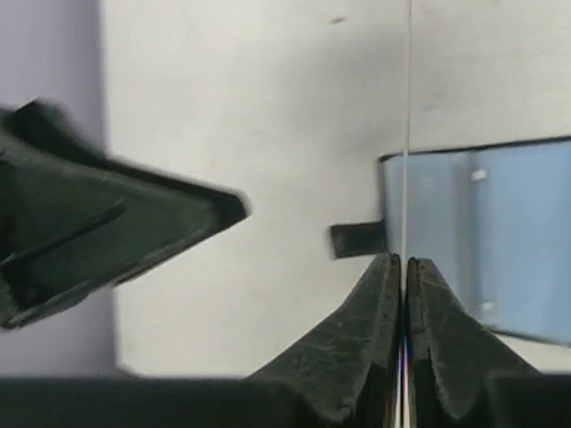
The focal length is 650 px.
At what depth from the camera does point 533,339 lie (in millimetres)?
320

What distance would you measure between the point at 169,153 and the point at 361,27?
11.23 inches

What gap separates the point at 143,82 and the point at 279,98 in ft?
0.77

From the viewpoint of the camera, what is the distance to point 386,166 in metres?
0.40

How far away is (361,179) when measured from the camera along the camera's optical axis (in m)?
0.42

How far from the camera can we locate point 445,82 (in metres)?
0.36

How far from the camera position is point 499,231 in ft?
1.09

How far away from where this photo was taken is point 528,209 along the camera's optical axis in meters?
0.32

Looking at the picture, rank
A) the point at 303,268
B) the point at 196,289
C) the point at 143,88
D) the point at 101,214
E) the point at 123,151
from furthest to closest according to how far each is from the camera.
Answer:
the point at 123,151
the point at 143,88
the point at 196,289
the point at 303,268
the point at 101,214

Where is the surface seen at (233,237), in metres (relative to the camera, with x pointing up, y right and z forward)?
(-0.019, -0.041, 0.562)

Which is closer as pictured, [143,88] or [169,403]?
[169,403]

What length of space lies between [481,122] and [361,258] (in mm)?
134

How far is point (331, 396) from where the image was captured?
0.07 meters

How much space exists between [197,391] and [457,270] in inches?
13.34

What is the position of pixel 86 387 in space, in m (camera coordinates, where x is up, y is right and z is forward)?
(-0.009, -0.010, 0.036)

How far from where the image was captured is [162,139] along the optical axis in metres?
0.65

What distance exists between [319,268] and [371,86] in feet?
0.46

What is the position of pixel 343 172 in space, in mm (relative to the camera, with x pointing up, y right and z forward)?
(28, 40, 438)

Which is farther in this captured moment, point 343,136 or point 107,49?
point 107,49

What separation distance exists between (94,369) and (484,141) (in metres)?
0.64

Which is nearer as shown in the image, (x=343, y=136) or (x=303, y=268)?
(x=343, y=136)

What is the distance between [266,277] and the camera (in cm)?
52.6

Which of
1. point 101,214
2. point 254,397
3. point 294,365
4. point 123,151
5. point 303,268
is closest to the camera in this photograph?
point 254,397
